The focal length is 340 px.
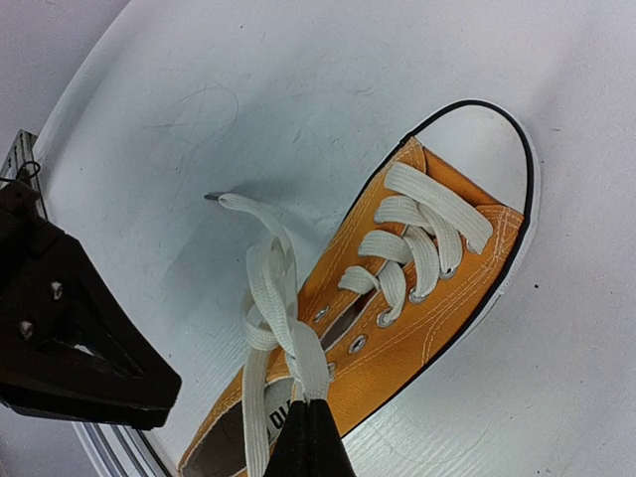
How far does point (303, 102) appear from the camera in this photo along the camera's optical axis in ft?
0.763

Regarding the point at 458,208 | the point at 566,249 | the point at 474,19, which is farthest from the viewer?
the point at 474,19

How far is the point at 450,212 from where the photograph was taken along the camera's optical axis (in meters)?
0.127

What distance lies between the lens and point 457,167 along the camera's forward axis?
139mm

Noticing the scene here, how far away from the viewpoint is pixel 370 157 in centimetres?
20.5

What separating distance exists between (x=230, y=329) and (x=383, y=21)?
25.1 cm

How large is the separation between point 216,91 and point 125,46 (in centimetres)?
24.8

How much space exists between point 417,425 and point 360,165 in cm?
15.7

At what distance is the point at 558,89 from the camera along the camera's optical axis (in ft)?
0.531

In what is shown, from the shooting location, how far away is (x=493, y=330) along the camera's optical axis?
6.25 inches

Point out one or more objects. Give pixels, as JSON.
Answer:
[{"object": "white lace", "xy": [283, 318]}]

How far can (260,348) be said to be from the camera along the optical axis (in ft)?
0.431

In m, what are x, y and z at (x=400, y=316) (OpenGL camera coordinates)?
(0.038, -0.033, -0.139)

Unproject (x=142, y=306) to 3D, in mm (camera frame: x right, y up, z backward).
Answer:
(-142, -57, -261)

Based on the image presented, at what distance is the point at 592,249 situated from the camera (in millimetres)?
143

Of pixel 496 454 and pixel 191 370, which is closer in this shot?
pixel 496 454

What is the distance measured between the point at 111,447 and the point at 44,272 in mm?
237

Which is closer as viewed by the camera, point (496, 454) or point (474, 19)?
point (496, 454)
